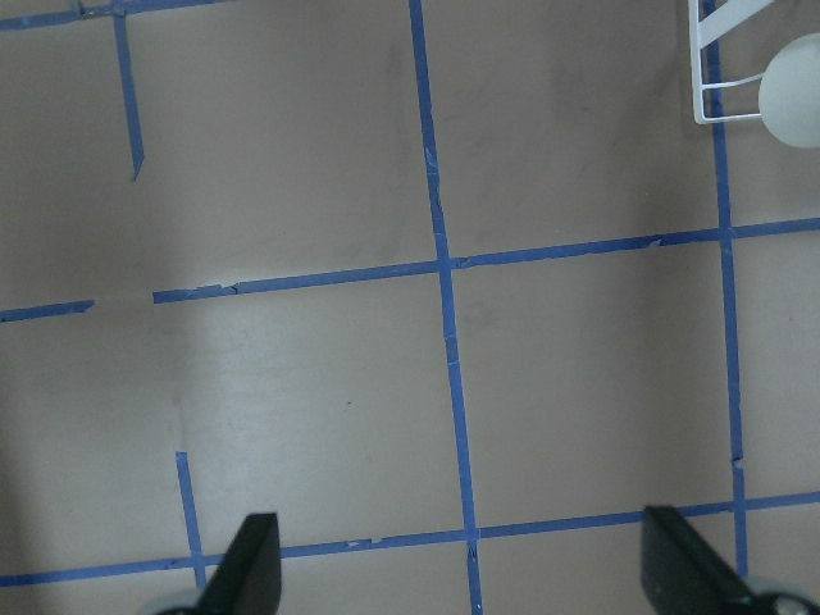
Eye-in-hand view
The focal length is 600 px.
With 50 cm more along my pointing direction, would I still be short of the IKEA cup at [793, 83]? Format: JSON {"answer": false}
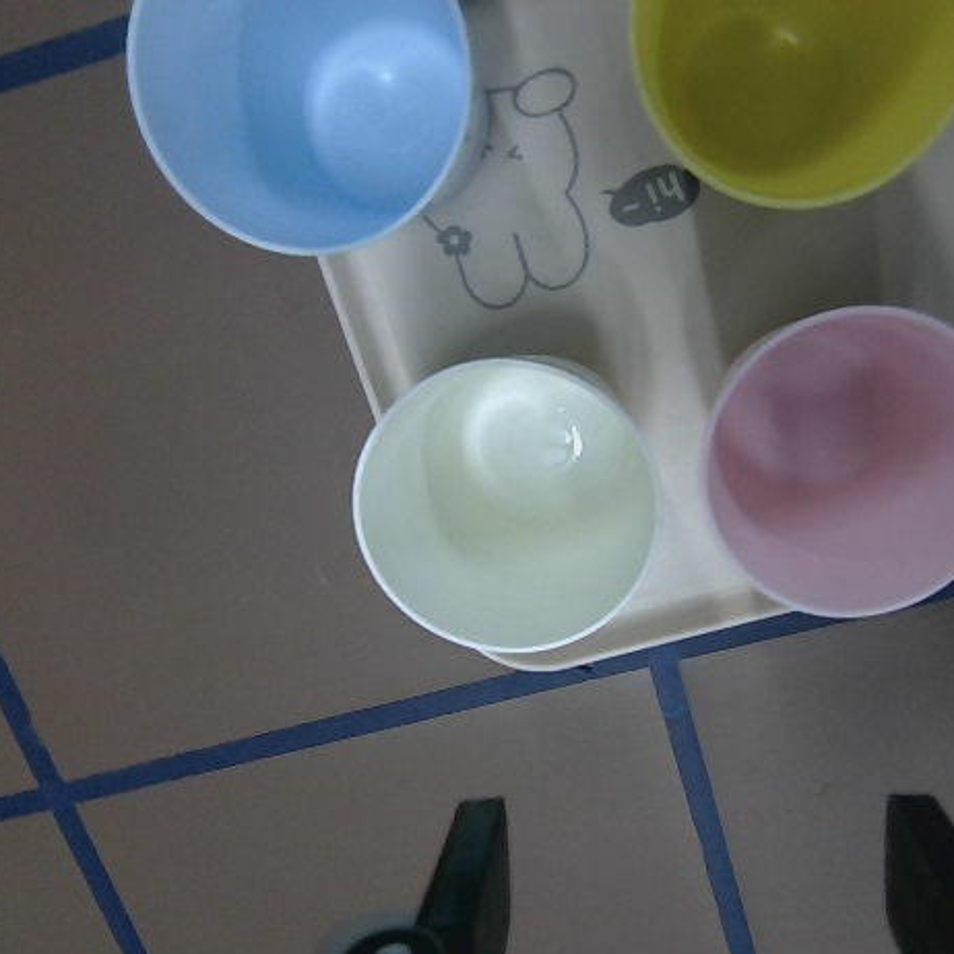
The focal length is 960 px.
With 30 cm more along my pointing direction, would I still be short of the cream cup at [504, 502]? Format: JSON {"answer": false}
